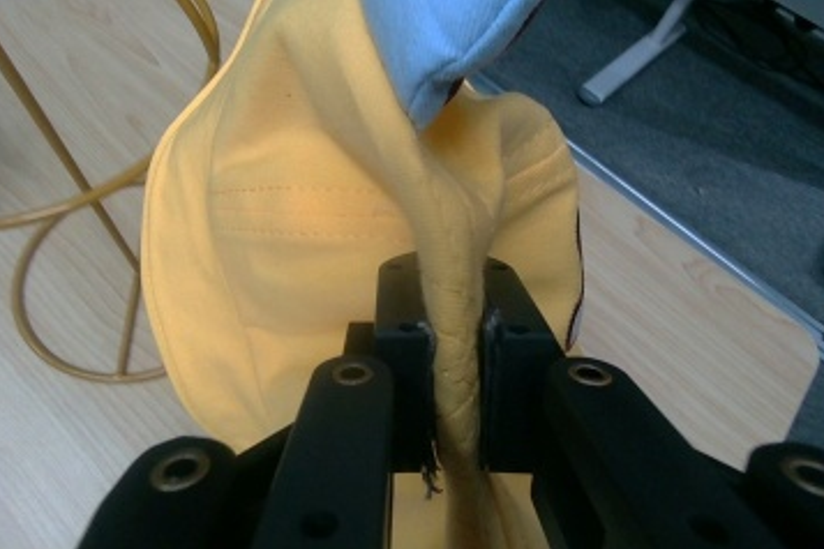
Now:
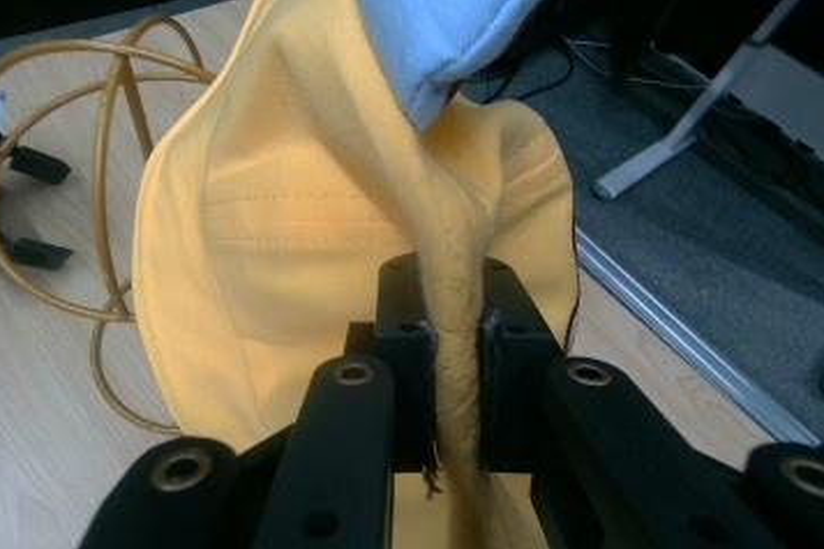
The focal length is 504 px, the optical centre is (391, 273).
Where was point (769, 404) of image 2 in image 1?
[774, 298]
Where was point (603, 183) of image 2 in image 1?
[590, 87]
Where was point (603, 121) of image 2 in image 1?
[585, 20]
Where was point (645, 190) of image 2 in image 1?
[634, 90]
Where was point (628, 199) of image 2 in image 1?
[618, 102]
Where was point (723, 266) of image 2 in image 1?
[720, 162]
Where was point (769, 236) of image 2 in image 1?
[767, 126]
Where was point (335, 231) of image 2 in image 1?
moved
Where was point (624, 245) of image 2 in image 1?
[615, 151]
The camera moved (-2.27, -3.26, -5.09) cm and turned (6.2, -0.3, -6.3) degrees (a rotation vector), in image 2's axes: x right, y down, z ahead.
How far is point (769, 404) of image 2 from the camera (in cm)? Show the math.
Match in image 1: (774, 298)
Lens distortion: small
Corrected for the turn = (774, 298) rotated by (-6.2, 0.3, 6.3) degrees = (776, 396)
Shift in y = 396 − 404 = -8 px, too small to triangulate
Depth ≈ 114.3 cm
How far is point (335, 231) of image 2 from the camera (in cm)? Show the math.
Match in image 1: it moved, so can't triangulate
Depth ≈ 13.5 cm
